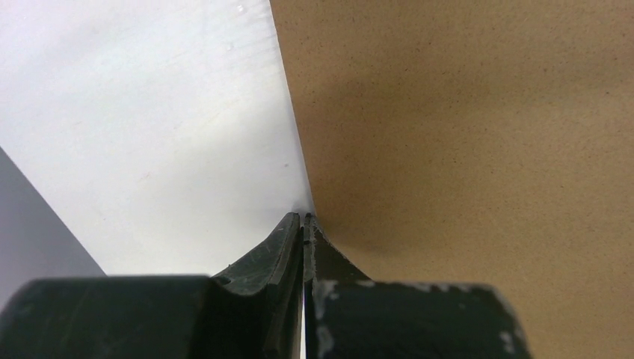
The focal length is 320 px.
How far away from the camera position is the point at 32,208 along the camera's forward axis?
20.9cm

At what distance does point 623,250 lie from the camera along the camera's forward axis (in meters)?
0.122

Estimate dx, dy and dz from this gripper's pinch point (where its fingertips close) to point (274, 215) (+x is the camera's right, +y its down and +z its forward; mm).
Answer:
(-14, -2, 2)

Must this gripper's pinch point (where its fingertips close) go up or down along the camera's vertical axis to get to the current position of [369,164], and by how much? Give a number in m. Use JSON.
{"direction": "up", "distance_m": 0.024}

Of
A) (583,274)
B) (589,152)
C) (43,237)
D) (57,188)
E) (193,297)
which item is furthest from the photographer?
(43,237)

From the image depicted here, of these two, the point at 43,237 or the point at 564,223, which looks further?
the point at 43,237

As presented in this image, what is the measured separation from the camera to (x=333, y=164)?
5.18 inches

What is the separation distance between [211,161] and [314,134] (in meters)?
0.049

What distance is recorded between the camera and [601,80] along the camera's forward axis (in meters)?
0.098

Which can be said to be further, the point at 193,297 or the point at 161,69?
the point at 161,69

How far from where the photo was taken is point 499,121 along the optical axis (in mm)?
110

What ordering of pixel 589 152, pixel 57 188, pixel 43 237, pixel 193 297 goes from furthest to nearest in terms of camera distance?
pixel 43 237
pixel 57 188
pixel 589 152
pixel 193 297

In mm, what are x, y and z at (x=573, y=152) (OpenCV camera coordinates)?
(88, -11, 109)

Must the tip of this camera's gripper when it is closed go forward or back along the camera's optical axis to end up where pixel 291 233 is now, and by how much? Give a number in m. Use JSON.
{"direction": "back", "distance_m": 0.036}

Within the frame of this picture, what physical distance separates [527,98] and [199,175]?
0.132 m

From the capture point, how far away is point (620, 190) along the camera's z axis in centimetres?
11.2

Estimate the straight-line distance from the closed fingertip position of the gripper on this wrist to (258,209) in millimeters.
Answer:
22

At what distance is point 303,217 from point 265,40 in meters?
0.076

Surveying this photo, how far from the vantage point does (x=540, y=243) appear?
0.420ft

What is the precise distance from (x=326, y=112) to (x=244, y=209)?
0.063 m

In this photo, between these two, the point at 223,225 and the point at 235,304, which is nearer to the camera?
the point at 235,304

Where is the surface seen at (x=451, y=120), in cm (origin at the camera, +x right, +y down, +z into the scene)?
(4.8, -2.2, 11.3)

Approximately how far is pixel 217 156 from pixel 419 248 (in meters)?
0.097

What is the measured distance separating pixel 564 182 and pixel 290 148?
0.102 m

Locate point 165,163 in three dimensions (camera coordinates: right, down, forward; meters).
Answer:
(-0.069, -0.009, 0.149)

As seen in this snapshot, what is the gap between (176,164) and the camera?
5.82 inches

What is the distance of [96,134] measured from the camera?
5.83 inches
